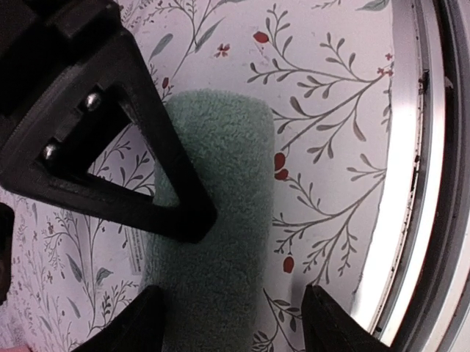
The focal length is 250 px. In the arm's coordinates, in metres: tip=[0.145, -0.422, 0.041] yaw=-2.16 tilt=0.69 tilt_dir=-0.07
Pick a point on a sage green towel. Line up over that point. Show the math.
Sage green towel: pixel (209, 279)
Spot straight below the gripper: (233, 298)
Offset right in the image ≈ -0.007 m
Offset up in the image ≈ 0.009 m
Image right, in the arm's axes = (cos(yaw), sin(yaw)) = (cos(-2.16), sin(-2.16)) = (-0.556, -0.831)
Image up, in the arm's axes = (-sin(yaw), cos(yaw)) = (0.831, -0.556)
Move = offset right × image right + offset up × image up = -0.007 × (-0.556, -0.831) + 0.009 × (0.831, -0.556) = (0.011, 0.001) m
New position = tip + move = (0.145, -0.422) + (0.011, 0.001) = (0.156, -0.421) m
Length of the move = √(0.011² + 0.001²) = 0.011 m
Lined up already (within 0.02 m)? 0.011 < 0.02, so yes
